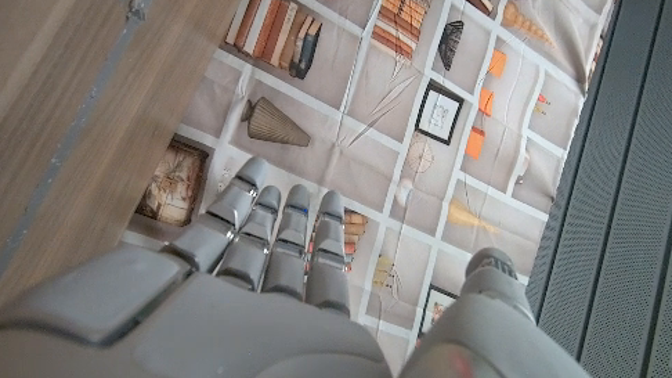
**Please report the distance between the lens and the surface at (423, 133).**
70.6cm.

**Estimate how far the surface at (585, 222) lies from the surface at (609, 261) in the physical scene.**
19.2cm.

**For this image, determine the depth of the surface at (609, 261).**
129.5cm.

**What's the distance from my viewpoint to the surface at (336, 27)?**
66.1cm.

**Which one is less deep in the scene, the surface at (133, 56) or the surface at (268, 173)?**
The surface at (133, 56).

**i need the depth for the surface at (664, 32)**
157.3cm.

